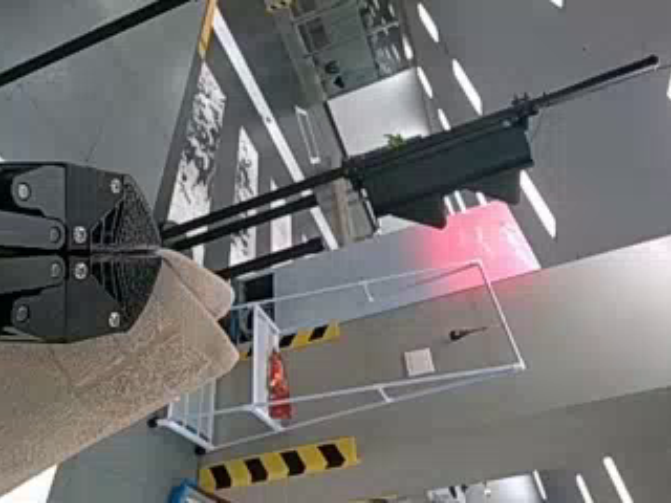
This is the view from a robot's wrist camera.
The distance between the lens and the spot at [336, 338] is 96 inches.
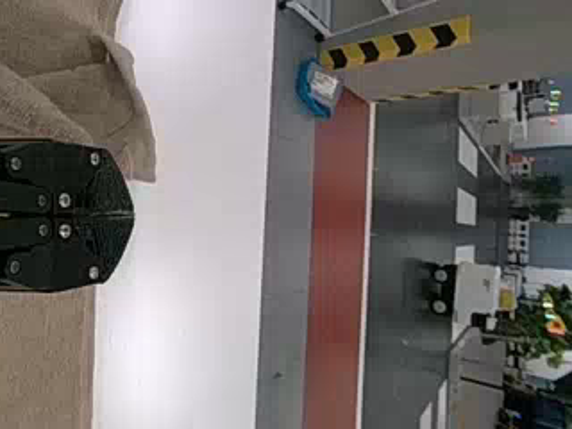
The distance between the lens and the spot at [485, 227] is 357 inches.
